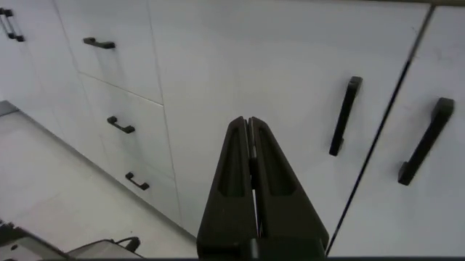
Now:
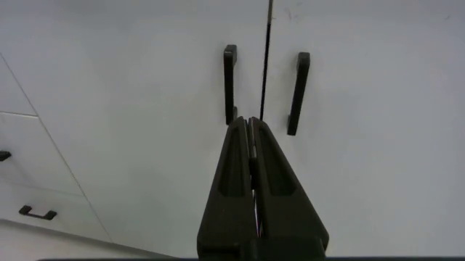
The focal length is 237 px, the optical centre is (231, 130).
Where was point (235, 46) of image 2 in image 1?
[360, 79]
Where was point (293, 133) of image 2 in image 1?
[406, 183]
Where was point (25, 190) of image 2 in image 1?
[135, 160]
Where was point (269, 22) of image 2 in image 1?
[409, 60]
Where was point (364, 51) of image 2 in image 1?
out of view
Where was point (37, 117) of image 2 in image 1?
[162, 106]
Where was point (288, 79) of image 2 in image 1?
[416, 123]
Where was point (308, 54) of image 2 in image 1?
[452, 101]
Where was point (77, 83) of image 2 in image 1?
[201, 85]
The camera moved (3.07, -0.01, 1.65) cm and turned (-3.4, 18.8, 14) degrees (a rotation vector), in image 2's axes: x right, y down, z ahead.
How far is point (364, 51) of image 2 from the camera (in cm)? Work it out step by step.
Match in image 1: out of view, so can't triangulate
Depth by eye: about 25.8 cm
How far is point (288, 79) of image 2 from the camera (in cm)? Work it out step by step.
Match in image 1: (416, 123)
Lens distortion: small
With the camera's turn undone = (416, 123) rotated by (3.4, -18.8, -14) degrees = (308, 82)
Shift in x = 308 - 288 = 20 px
Pixels from centre = 308 - 231 = 77 px
Depth = (focal length * move right - pixels from centre * move ahead) / shift = (237 * 3.07 - 77 * 1.65) / 20 = (727.59 - 127.05) / 20 = 600.54 / 20 = 30.0 cm
